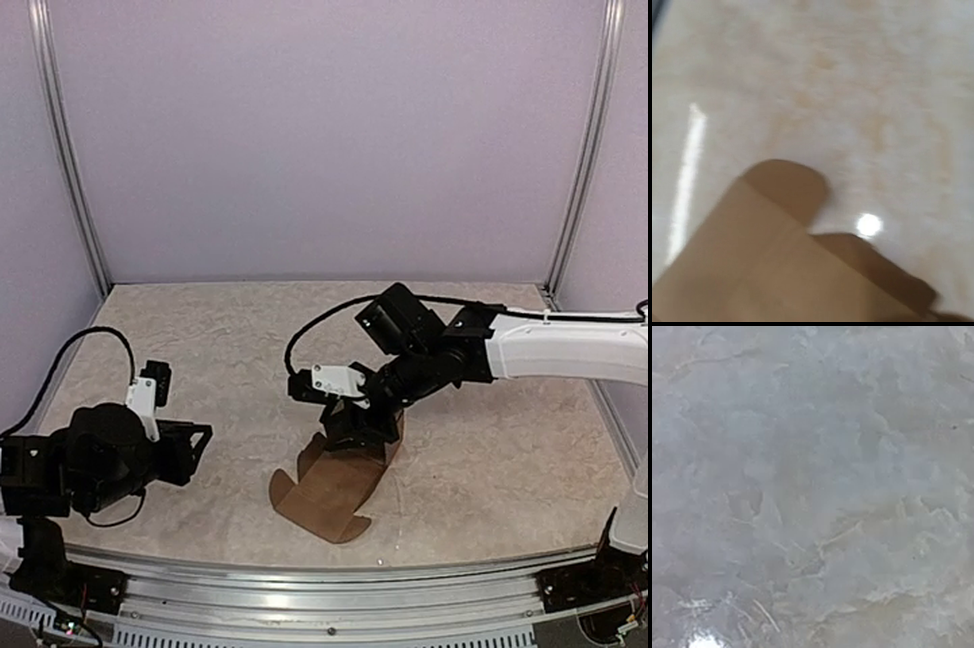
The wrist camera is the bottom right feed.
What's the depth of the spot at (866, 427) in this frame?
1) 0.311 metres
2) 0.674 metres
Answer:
1
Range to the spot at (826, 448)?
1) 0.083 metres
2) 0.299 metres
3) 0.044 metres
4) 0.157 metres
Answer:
2
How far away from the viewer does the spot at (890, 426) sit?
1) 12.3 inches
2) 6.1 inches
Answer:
1
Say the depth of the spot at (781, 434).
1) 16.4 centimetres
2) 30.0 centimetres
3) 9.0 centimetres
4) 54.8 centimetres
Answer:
2
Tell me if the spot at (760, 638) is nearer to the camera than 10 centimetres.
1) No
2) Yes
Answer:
1
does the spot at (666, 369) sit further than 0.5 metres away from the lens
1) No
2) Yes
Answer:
1
